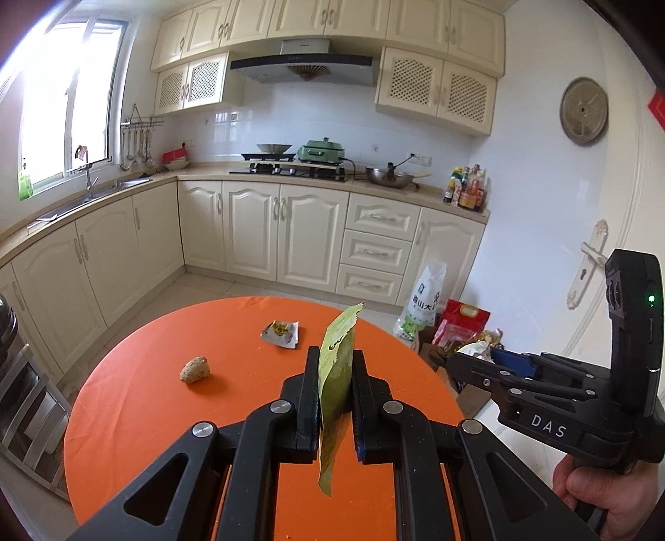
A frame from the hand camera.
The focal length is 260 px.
### What's the as-the-crow-flies distance from the surface at <556, 194> to the surface at <389, 129>? [millimetres] Roughly is fine. Answer in a sentence.
That's roughly 1379 mm.

### Where in the image can you see a round orange table?
<136, 416>

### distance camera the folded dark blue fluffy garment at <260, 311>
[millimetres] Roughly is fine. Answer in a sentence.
I don't see a folded dark blue fluffy garment.

